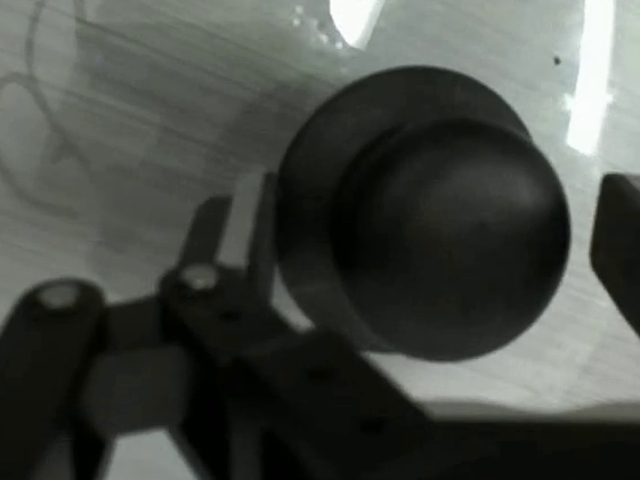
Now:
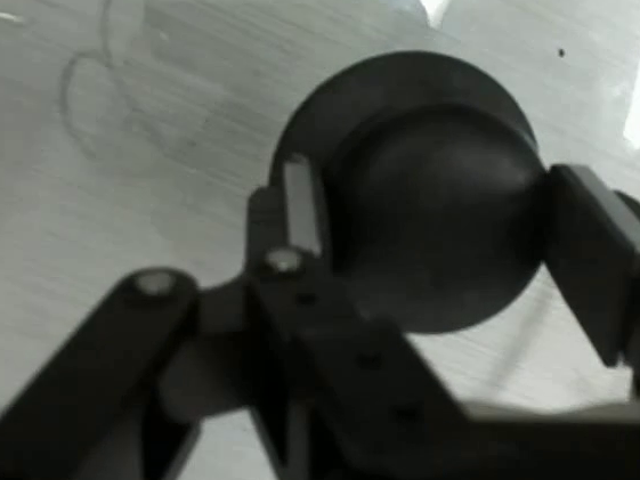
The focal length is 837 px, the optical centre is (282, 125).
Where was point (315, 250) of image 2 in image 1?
on the gripper
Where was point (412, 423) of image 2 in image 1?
on the gripper
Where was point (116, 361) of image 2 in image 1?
on the gripper
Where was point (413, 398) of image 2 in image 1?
on the gripper
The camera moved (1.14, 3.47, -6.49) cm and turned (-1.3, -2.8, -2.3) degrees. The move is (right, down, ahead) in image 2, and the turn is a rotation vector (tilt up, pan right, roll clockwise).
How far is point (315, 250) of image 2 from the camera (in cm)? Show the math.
Same point in image 1: it moves with the camera, so can't triangulate
Depth ≈ 13.1 cm
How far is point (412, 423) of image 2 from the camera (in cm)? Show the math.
Same point in image 1: it moves with the camera, so can't triangulate
Depth ≈ 8.7 cm
